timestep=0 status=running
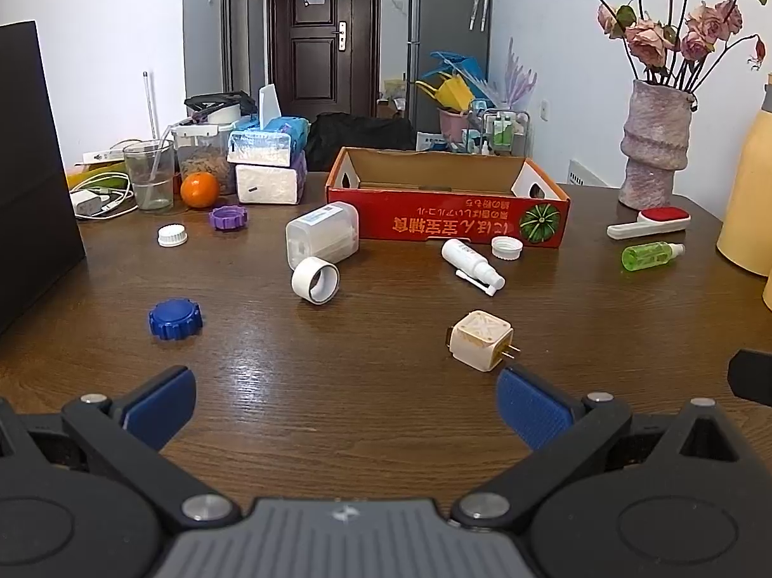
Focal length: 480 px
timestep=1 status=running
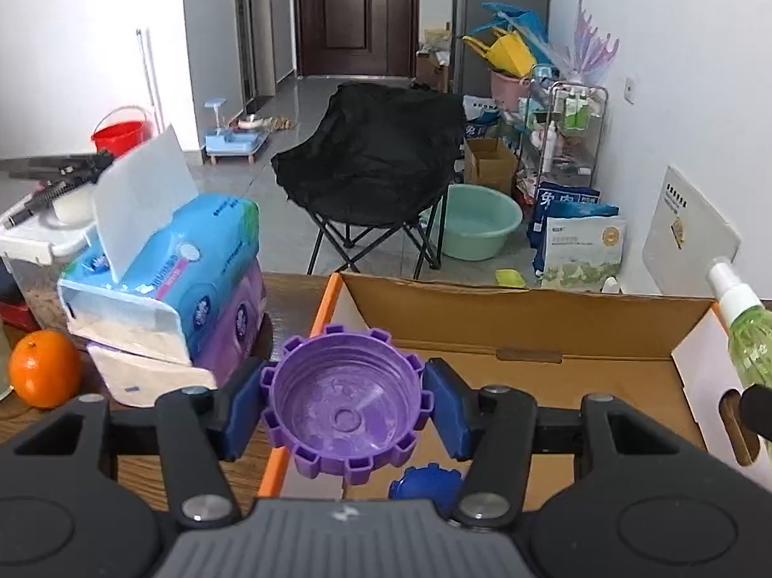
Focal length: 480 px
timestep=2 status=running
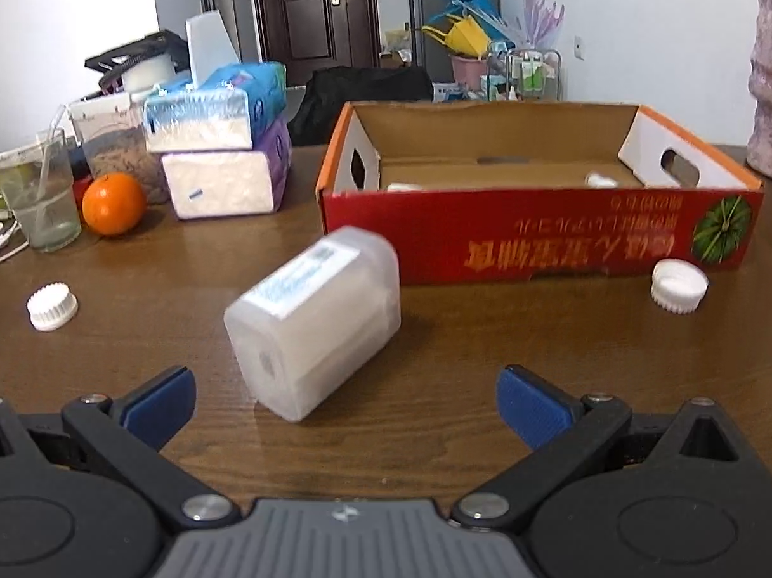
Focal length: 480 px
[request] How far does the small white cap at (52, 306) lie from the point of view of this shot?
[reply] 304 mm
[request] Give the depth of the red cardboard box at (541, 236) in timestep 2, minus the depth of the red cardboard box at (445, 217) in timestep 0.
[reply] -339 mm
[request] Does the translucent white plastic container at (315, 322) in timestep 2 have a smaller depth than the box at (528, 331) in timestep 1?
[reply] yes
